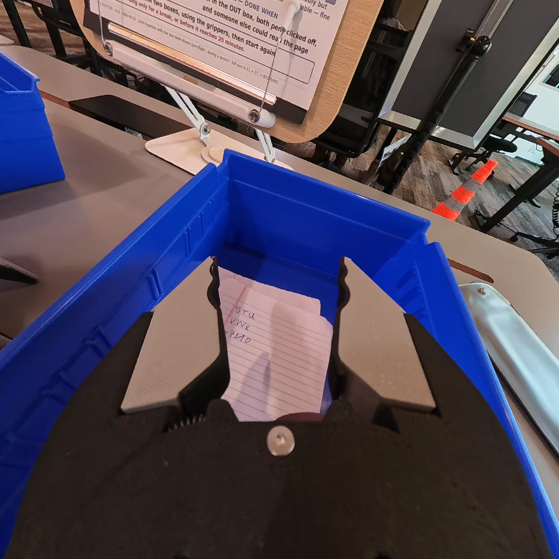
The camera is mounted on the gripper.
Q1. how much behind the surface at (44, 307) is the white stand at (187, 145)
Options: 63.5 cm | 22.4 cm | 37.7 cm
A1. 22.4 cm

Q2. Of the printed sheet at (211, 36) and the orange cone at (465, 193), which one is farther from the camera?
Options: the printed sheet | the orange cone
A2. the orange cone

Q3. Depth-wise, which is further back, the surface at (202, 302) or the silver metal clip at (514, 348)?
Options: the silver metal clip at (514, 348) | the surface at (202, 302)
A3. the silver metal clip at (514, 348)

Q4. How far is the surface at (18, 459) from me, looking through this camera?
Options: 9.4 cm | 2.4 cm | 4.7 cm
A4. 9.4 cm

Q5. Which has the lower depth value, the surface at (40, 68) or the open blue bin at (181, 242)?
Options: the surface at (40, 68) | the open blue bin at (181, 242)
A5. the open blue bin at (181, 242)

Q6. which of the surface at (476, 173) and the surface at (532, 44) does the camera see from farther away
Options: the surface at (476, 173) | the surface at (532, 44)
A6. the surface at (476, 173)

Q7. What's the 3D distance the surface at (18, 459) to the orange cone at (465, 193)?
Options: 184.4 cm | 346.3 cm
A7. 184.4 cm

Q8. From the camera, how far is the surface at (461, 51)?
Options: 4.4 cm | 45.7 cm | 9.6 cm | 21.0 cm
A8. 45.7 cm

